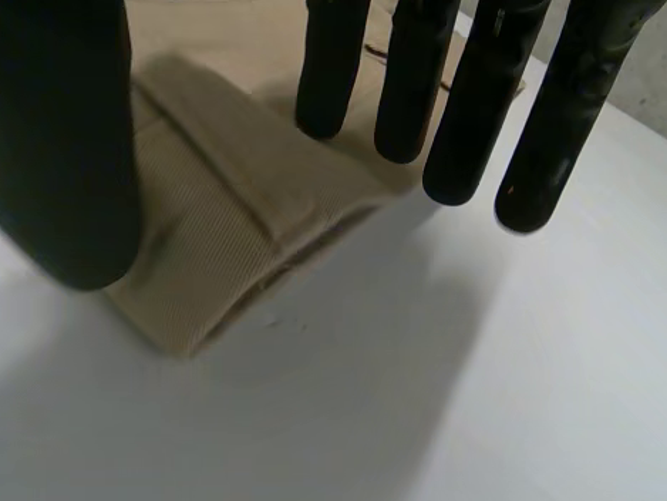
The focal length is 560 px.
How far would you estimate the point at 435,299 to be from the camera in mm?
323

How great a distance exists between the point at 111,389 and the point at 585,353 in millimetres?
264

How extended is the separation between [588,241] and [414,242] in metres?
0.150

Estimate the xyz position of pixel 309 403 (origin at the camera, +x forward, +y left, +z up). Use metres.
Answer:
(0.258, 0.011, -0.070)

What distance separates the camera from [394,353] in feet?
0.955

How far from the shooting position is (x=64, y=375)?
0.760 ft

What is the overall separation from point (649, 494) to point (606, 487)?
0.027 meters

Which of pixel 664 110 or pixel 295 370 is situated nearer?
pixel 295 370

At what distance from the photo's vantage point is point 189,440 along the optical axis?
0.232 m

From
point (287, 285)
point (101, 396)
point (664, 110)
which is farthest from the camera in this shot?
point (664, 110)

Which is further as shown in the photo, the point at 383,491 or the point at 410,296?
the point at 410,296

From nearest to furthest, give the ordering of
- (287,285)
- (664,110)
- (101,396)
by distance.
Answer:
(101,396) → (287,285) → (664,110)

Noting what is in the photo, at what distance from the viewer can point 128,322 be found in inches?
10.06

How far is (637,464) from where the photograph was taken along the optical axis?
297mm

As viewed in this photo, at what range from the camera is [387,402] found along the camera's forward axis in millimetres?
272

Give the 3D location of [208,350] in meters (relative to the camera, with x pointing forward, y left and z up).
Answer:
(0.259, 0.058, -0.046)

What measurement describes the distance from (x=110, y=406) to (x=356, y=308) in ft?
0.429

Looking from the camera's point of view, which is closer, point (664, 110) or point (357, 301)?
point (357, 301)

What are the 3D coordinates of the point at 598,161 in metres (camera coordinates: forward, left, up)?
(0.491, -0.234, 0.079)

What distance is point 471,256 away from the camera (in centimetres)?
35.5

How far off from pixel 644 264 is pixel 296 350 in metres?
0.289

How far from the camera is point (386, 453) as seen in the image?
255mm

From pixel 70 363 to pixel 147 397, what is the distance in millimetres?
35
